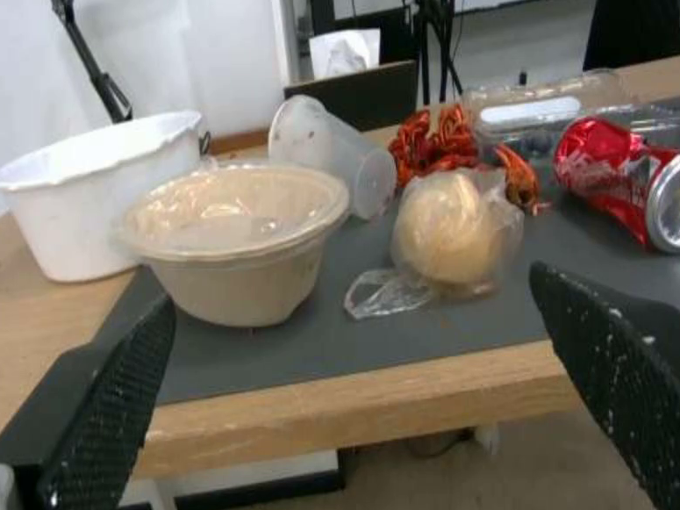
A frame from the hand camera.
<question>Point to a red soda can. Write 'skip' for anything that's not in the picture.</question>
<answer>column 639, row 181</answer>
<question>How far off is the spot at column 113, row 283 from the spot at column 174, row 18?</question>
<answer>19.6 in</answer>
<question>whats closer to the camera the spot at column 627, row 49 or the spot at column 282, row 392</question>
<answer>the spot at column 282, row 392</answer>
